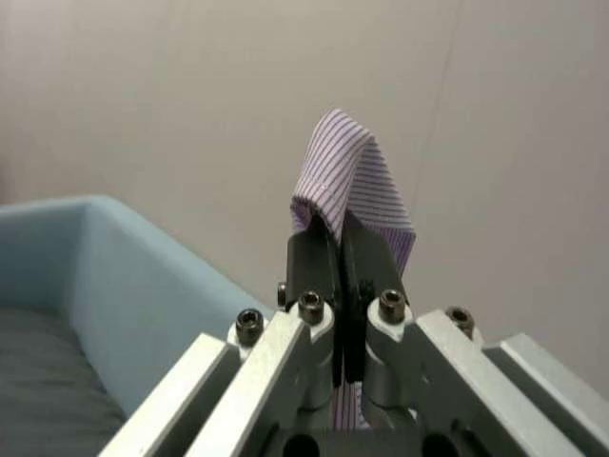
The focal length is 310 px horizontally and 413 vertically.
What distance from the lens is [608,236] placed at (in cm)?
43.5

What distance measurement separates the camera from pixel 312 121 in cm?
76.1

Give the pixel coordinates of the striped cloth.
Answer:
(346, 186)

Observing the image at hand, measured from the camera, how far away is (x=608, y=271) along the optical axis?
1.408ft
